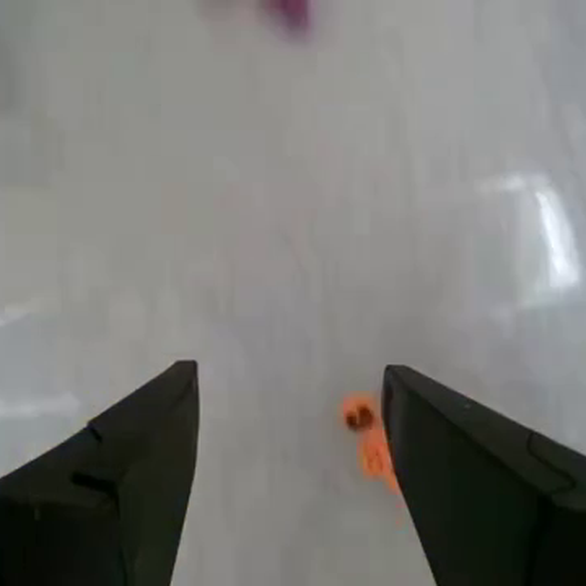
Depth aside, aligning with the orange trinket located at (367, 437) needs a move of 2.9 centimetres right and 4.3 centimetres down.
